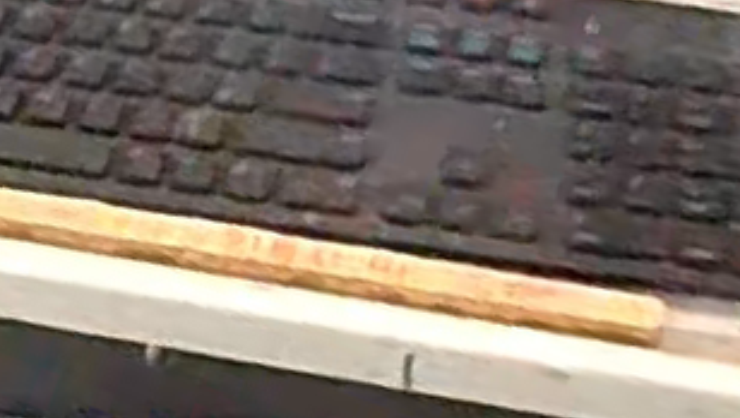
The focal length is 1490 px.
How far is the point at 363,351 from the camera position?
0.523m

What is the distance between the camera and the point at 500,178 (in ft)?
1.785

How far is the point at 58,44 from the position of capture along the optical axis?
0.554 meters

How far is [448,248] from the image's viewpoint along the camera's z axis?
0.525 meters

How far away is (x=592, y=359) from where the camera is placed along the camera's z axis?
51.9 cm

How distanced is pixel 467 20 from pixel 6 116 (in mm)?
180

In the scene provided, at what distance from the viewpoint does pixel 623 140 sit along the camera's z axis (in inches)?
22.02

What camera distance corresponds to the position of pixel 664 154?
22.01 inches

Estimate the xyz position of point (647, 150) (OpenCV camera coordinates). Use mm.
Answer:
(100, -21, 560)

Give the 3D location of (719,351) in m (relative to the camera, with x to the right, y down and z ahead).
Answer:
(0.119, 0.049, 0.532)

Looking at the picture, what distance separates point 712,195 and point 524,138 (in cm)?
6.9

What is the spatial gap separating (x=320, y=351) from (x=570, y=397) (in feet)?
0.283

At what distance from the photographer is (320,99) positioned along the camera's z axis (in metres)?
0.553

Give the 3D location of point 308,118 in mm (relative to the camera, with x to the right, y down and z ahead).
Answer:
(-22, -33, 547)

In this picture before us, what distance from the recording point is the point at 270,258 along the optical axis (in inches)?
20.26

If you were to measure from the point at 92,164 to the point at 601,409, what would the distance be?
0.197m

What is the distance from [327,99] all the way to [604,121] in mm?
101

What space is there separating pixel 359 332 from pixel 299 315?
22 millimetres
